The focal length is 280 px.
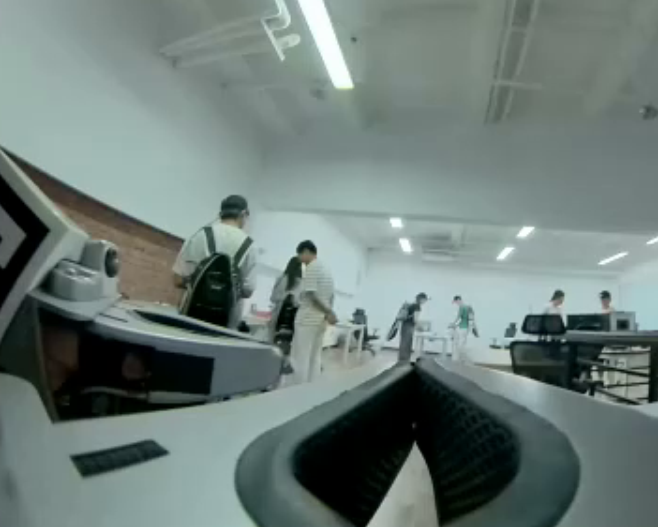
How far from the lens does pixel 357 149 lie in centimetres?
352.2

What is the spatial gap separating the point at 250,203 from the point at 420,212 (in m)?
2.233

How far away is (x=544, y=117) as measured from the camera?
92.96 inches

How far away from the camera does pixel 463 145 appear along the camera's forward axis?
2.961 meters

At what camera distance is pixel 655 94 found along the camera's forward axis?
1.333 m

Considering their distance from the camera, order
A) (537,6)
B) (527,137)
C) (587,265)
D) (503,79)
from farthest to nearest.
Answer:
(587,265) → (527,137) → (503,79) → (537,6)

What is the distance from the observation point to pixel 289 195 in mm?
3782

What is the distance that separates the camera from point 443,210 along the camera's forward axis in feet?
9.733

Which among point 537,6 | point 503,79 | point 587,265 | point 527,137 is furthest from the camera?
point 587,265

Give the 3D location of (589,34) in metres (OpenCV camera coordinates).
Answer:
(2.187, -2.035, 1.294)

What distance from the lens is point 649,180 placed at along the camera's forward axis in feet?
6.250

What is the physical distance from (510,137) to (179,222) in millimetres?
3895

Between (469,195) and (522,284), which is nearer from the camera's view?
(469,195)

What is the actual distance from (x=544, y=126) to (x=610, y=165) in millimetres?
989

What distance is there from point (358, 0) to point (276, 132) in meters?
2.232

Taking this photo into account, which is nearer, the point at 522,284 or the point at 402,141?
the point at 402,141

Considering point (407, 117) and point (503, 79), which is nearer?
point (503, 79)

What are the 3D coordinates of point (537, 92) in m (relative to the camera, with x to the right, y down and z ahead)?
(2.123, -1.811, 2.105)

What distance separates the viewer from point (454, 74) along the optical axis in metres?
2.239

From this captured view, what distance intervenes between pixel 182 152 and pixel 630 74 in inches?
186.11

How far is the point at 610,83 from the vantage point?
1574 mm

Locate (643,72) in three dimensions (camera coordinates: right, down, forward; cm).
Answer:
(295.2, -183.6, 123.8)

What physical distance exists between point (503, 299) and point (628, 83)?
12.113 ft
